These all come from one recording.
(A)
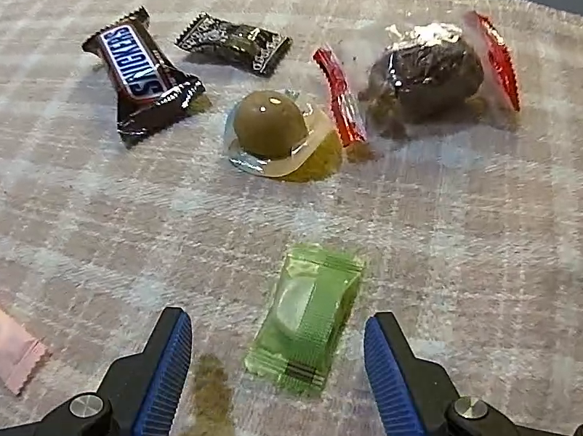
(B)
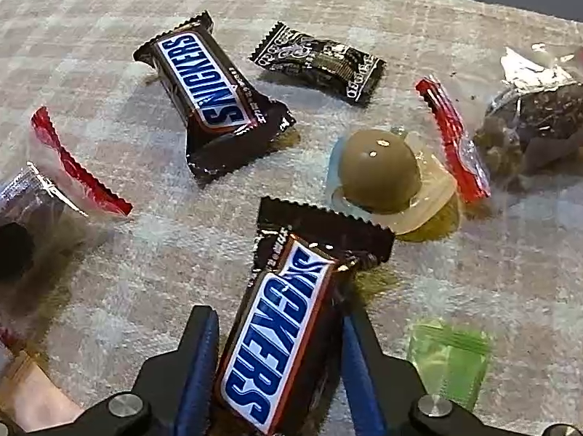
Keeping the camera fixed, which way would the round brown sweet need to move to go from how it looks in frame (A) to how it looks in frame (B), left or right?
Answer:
right
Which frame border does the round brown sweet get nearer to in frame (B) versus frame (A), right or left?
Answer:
right
